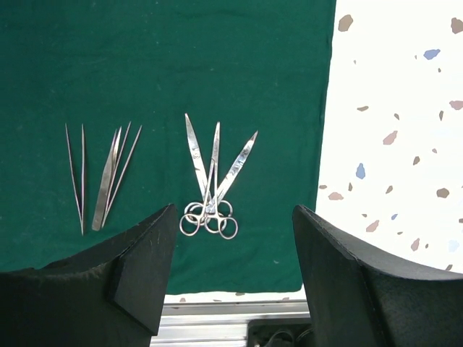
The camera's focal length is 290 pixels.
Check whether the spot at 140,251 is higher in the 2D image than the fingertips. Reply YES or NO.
NO
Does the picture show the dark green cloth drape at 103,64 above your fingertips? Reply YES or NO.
YES
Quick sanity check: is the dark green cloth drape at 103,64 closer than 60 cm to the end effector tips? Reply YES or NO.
YES
